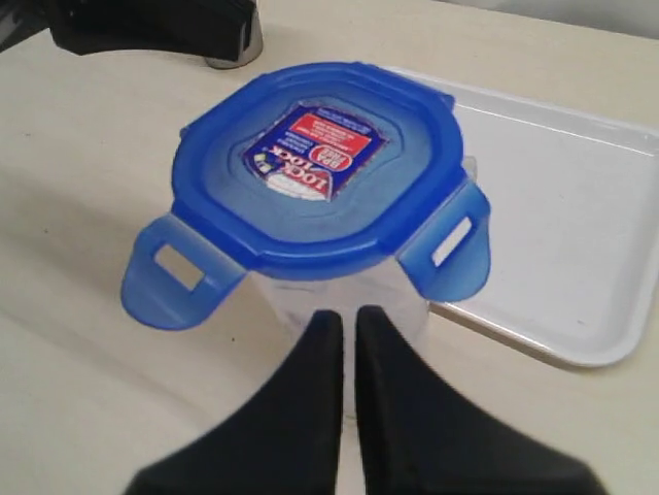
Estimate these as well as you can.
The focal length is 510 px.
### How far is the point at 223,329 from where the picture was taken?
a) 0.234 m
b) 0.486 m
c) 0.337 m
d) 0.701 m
c

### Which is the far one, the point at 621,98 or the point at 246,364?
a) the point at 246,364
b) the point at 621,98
b

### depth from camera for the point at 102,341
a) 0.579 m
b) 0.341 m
b

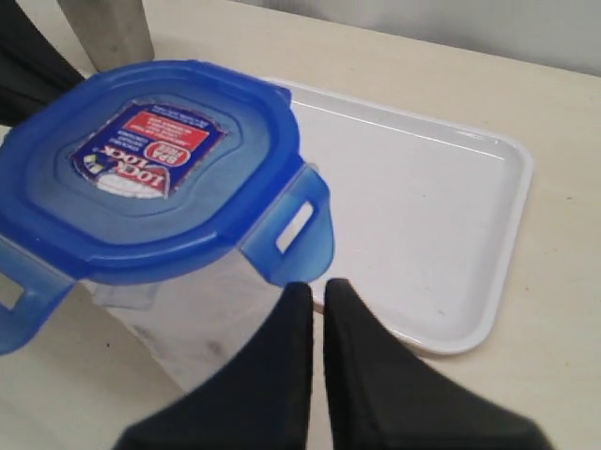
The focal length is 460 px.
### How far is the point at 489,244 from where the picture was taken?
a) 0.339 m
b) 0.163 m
a

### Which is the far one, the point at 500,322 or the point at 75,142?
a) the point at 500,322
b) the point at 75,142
a

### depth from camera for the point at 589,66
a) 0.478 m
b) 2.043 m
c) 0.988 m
a

